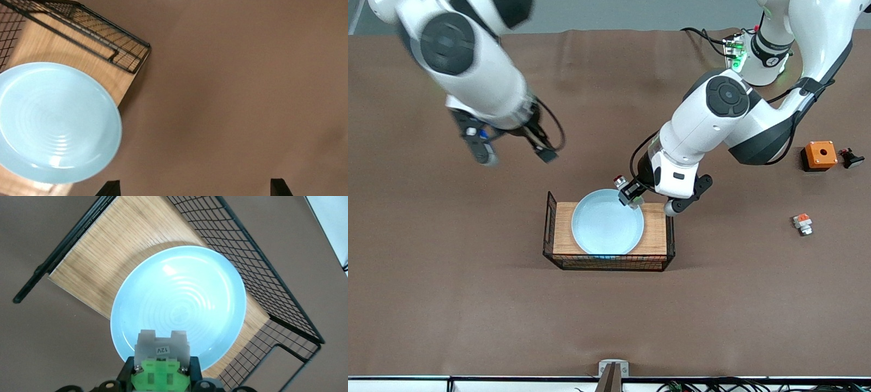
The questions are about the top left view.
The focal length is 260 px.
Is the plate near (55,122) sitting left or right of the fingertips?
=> left
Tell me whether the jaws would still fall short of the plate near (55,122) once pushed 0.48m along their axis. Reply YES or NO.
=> NO
